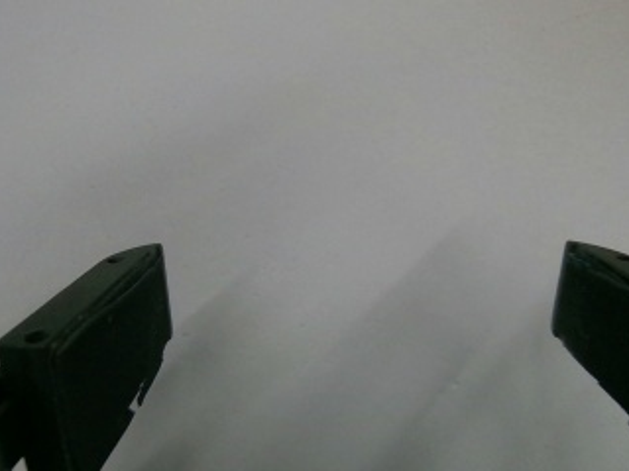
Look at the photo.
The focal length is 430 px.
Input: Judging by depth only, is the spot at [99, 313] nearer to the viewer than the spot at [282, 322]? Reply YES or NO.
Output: YES
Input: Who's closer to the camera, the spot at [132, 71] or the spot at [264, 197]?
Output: The spot at [264, 197] is closer to the camera.
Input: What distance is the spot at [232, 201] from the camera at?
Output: It's about 13.4 cm away.
